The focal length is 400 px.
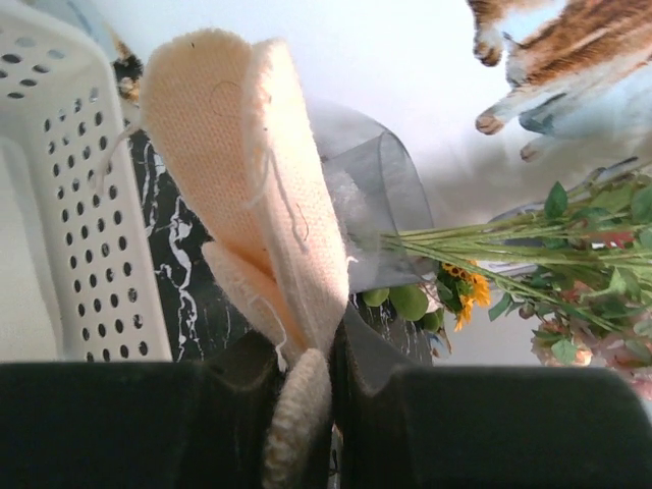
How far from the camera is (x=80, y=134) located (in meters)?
0.238

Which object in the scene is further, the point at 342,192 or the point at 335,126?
the point at 335,126

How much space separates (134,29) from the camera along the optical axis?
0.991ft

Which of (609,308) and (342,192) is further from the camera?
(609,308)

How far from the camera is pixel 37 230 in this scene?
0.237m

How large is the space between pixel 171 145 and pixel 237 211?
0.071 ft

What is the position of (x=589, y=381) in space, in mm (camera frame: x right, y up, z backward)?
(23, -11, -33)

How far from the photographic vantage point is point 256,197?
9.0 centimetres

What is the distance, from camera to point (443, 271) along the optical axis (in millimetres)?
788

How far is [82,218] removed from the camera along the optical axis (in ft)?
0.778

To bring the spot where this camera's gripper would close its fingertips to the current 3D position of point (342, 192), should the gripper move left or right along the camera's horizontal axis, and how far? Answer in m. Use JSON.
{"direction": "right", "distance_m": 0.024}

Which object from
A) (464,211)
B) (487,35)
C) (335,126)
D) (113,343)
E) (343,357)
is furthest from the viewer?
(464,211)

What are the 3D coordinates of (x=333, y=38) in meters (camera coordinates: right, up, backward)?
(0.013, 0.170, -0.322)

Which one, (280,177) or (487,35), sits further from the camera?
(487,35)

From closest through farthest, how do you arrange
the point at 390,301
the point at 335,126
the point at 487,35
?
the point at 487,35 < the point at 335,126 < the point at 390,301

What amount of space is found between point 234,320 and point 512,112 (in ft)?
1.186

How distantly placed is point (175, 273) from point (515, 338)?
2.692 feet

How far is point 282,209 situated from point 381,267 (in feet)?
0.989

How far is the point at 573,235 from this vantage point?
42.4 cm

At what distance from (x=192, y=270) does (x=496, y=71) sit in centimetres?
33.4

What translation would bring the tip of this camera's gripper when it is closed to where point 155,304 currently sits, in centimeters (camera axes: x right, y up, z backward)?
(-8.8, -1.2, -6.7)

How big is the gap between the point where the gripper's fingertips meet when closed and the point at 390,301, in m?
0.632

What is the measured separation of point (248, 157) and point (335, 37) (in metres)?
0.278

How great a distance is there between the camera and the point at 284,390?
0.075 m

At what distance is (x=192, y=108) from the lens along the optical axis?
3.55 inches

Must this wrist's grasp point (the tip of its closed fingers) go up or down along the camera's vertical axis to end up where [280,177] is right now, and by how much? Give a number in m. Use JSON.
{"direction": "up", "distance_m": 0.035}

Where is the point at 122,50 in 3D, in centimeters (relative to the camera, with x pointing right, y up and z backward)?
(-15.8, 16.0, -31.9)
